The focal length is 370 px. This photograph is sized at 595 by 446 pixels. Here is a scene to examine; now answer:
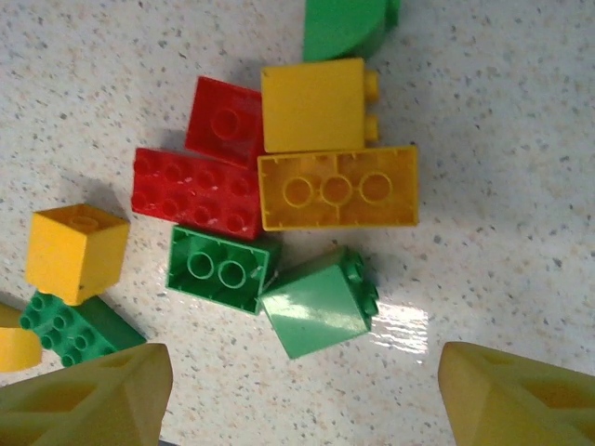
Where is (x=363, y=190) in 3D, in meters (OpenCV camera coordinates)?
(0.027, -0.015, 0.149)

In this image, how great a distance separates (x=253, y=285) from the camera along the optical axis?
0.180m

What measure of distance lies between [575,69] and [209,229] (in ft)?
0.539

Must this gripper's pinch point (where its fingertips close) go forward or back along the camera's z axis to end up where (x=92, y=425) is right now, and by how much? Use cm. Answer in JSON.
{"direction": "back", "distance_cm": 3.2}

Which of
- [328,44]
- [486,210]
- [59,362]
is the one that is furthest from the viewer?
[59,362]

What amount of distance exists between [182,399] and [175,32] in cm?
19.8

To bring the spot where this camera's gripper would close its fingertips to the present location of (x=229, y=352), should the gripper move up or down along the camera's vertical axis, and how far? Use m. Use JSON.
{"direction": "down", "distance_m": 0.035}

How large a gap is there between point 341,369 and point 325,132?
0.120 m

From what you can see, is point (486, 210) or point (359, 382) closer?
point (486, 210)

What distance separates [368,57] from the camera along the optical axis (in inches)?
5.99

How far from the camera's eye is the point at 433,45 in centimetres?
15.0

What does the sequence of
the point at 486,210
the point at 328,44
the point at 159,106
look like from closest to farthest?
1. the point at 328,44
2. the point at 486,210
3. the point at 159,106

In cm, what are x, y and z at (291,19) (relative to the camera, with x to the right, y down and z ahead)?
(-0.3, -9.2, 16.0)

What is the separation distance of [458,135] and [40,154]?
0.720ft

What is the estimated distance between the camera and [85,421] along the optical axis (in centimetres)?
5.9

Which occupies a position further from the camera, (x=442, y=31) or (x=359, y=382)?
(x=359, y=382)

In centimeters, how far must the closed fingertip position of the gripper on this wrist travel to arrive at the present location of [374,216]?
7.4

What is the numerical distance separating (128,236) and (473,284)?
0.178 m

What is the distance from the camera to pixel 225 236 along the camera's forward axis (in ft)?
0.545

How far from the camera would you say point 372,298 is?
6.14 inches

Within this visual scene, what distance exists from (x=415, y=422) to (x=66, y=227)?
196 mm

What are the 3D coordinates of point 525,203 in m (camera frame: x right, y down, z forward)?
(0.096, -0.010, 0.153)

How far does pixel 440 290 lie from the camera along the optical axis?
6.60 inches

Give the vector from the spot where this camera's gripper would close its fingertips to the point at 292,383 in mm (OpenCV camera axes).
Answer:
(-5, 49, 101)

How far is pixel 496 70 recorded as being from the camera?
14.6 cm

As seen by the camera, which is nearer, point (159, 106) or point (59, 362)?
point (159, 106)

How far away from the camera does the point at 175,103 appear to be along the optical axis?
180 millimetres
